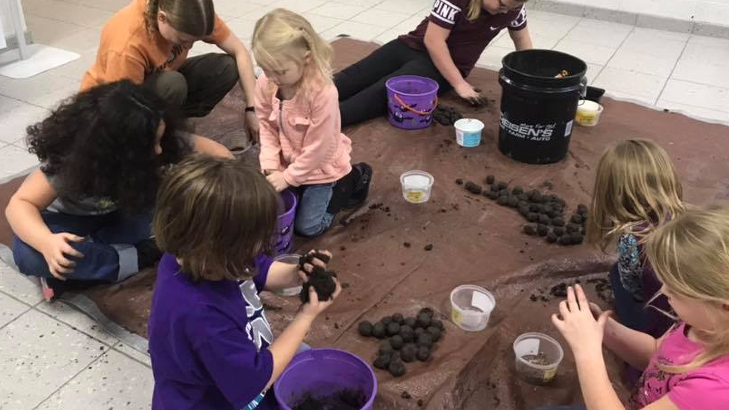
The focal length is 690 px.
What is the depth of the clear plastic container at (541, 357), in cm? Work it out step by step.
Edges: (513, 354), (564, 354)
Physical size ≈ 13.4 cm
Size in the image = 564 - 513 = 51 px
Depth = focal length * physical size / size in the image = 690 * 13.4 / 51 = 181.3 cm
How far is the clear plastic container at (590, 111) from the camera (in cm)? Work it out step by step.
Edges: (575, 113), (601, 113)
Physical size ≈ 11.6 cm
Size in the image = 601 - 575 = 26 px
Depth = focal length * physical size / size in the image = 690 * 11.6 / 26 = 307.8 cm
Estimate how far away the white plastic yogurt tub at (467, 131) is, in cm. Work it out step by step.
Edges: (453, 125), (484, 125)
Physical size ≈ 13.3 cm
Size in the image = 484 - 453 = 31 px
Depth = focal length * physical size / size in the image = 690 * 13.3 / 31 = 296.0 cm
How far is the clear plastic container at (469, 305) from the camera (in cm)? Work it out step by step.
Edges: (472, 284), (472, 331)
Physical size ≈ 13.5 cm
Size in the image = 331 - 284 = 47 px
Depth = focal length * physical size / size in the image = 690 * 13.5 / 47 = 198.2 cm
